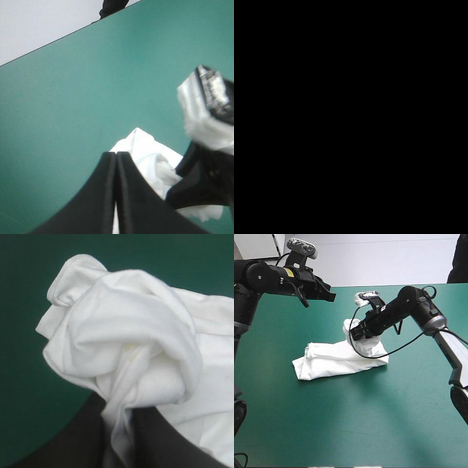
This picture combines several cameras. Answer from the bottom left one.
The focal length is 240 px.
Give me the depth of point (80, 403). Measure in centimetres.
Approximately 31.1 cm.
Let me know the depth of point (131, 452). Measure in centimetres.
Approximately 10.3 cm.
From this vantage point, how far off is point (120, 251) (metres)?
Approximately 0.315 m.
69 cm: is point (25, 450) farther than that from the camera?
No.
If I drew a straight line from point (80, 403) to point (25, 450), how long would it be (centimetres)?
Approximately 11.0 cm.
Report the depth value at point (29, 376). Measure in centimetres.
Approximately 35.4 cm.
